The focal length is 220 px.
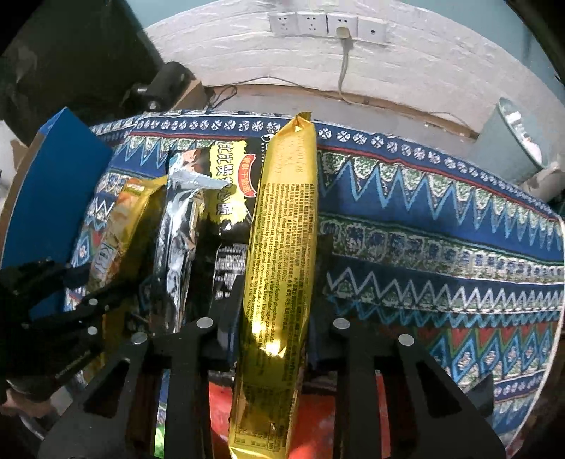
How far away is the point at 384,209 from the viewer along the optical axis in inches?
5.85

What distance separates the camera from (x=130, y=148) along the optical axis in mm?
206

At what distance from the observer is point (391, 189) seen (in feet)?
0.484

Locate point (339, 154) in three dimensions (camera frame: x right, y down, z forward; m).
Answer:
(0.051, -0.058, 0.159)

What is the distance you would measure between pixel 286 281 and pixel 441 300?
0.446 feet

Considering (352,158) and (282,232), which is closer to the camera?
(282,232)

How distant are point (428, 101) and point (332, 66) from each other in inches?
13.57

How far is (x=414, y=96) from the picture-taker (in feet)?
1.680

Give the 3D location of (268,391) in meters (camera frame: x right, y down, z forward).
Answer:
(-0.002, 0.069, 0.074)

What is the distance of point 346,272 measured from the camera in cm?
14.9

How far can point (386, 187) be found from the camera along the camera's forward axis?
14.9 centimetres

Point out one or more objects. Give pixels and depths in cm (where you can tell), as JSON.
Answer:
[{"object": "grey bin", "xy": [511, 138]}, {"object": "long gold snack pack", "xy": [282, 247], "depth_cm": 9.7}]

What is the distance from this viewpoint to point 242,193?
0.148 meters

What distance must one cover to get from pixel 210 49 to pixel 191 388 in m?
0.891

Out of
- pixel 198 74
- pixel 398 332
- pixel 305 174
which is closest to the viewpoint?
pixel 305 174

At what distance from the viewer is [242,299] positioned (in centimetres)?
9.4

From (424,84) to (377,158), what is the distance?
25.13 inches

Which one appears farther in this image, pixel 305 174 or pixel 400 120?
pixel 400 120
